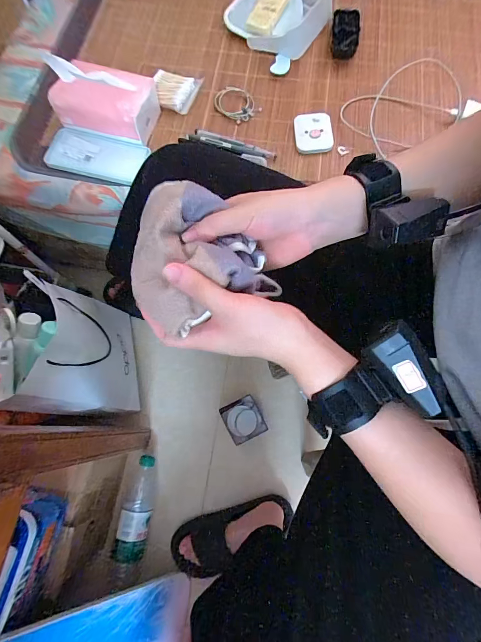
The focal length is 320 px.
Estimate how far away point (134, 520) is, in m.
0.640
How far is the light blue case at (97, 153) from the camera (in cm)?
54.1
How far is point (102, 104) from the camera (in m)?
0.478
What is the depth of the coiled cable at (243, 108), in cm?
59.5
